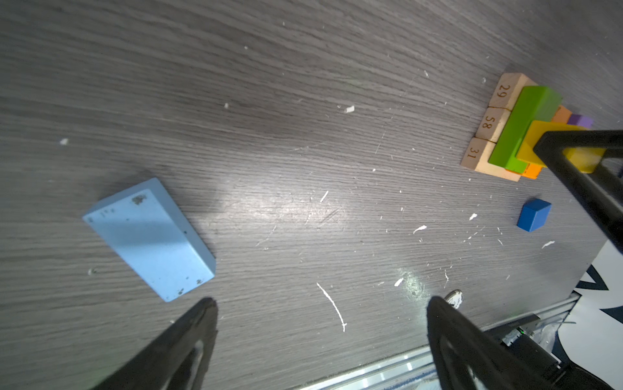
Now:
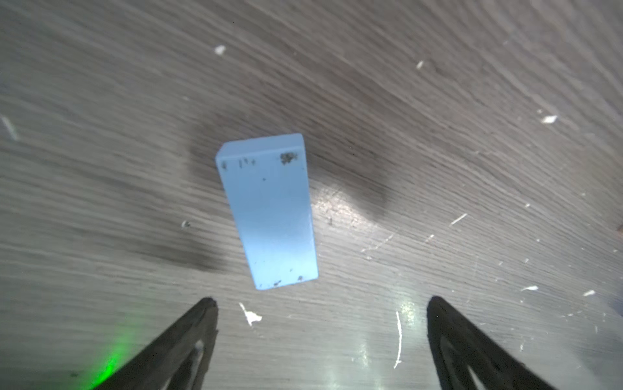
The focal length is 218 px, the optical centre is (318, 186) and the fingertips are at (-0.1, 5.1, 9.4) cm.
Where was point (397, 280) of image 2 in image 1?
[301, 258]
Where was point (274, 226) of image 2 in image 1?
[155, 249]
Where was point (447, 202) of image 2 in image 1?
[307, 188]
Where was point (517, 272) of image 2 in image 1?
[400, 220]
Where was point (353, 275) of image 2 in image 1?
[260, 266]
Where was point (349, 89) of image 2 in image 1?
[179, 136]
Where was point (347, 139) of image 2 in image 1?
[197, 169]
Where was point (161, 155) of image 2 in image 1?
[48, 226]
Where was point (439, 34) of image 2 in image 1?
[229, 83]
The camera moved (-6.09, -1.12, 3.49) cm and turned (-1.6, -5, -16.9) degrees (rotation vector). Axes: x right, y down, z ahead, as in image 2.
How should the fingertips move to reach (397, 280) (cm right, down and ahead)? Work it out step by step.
Match in image 1: (301, 258)
Lens distortion: small
With the camera's turn undone = (301, 258) rotated by (1.6, 5, 16.9) degrees = (301, 246)
Disparity in x = 301 - 397 = -96 px
Pixels from centre = 301 - 318 = -17 px
Depth = (focal length * move right - pixels from centre * move ahead) / disparity = (218 * (-6.09) - (-17) * 3.49) / (-96) = (-1327.62 - (-59.33)) / (-96) = -1268.29 / (-96) = 13.2 cm
Right of the camera ~ 4.8 cm
Down from the camera ~ 5.3 cm
From the fingertips = (right, down, depth) - fingertips = (4.8, 5.3, 13.2) - (-0.1, 5.1, 9.4) = (4.9, 0.2, 3.8) cm
Between the fingers? no
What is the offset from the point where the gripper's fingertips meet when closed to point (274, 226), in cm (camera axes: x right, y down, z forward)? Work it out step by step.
Match in image 1: (155, 249)
Lens distortion: small
With the camera's turn undone = (155, 249) rotated by (1.6, 5, 16.9) degrees = (174, 195)
Disparity in x = 174 - 274 = -100 px
Pixels from centre = 174 - 318 = -144 px
Depth = (focal length * move right - pixels from centre * move ahead) / disparity = (218 * (-6.09) - (-144) * 3.49) / (-100) = (-1327.62 - (-502.56)) / (-100) = -825.06 / (-100) = 8.3 cm
Right of the camera = (x - centre x) * depth / focal length = (274 - 318) * 8.3 / 218 = -1.7 cm
Down from the camera = (y - centre y) * depth / focal length = (226 - 186) * 8.3 / 218 = 1.5 cm
From the fingertips = (right, down, depth) - fingertips = (-1.7, 1.5, 8.3) - (-0.1, 5.1, 9.4) = (-1.6, -3.6, -1.1) cm
Between the fingers? no
